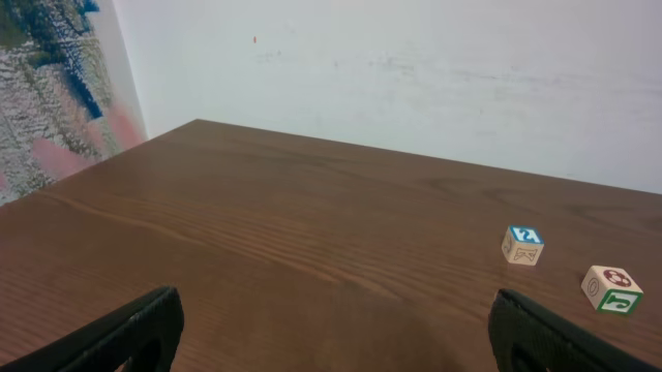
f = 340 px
Measure the gap from the fingertips to the block at <612, 290>. In cm, please.
33.0 cm
